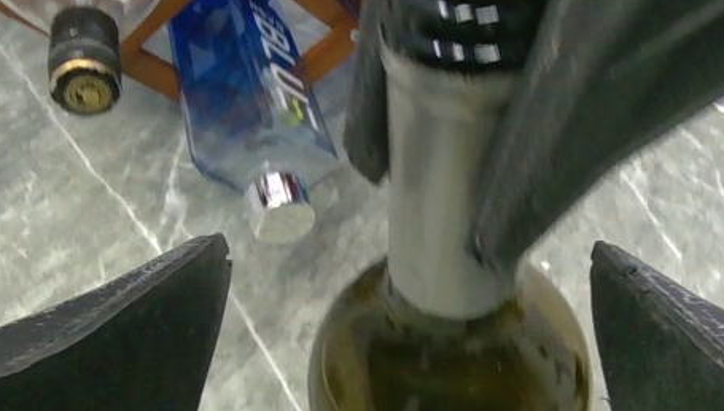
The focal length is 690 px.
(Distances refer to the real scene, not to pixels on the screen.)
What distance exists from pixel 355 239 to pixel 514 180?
34.6 cm

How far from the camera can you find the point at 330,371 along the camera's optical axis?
158 millimetres

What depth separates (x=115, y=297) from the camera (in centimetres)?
10.9

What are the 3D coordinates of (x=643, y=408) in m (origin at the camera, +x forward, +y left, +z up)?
(0.109, -0.046, -0.033)

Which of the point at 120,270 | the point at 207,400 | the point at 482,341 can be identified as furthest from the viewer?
the point at 120,270

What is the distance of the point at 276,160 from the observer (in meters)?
0.373

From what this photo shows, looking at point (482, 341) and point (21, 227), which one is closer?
point (482, 341)

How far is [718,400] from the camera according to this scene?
8.0cm

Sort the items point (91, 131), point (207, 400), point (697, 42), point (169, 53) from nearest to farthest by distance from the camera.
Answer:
point (697, 42) < point (207, 400) < point (169, 53) < point (91, 131)

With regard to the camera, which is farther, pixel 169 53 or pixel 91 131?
pixel 91 131

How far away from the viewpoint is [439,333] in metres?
0.141

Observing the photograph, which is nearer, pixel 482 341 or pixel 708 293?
pixel 482 341

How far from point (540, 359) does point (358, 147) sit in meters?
0.061

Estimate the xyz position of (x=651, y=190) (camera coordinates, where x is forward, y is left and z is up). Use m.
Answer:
(0.497, -0.218, 0.011)

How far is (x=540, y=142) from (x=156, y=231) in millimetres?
377

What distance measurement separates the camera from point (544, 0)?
103 millimetres

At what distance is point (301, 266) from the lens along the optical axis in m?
0.433

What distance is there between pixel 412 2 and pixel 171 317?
6.7cm

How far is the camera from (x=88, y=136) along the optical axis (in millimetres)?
495

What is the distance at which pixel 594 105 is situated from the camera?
101 mm

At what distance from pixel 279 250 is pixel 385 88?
1.068 ft

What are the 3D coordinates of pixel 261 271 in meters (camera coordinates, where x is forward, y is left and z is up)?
(0.429, 0.059, -0.040)

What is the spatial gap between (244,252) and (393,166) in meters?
0.325
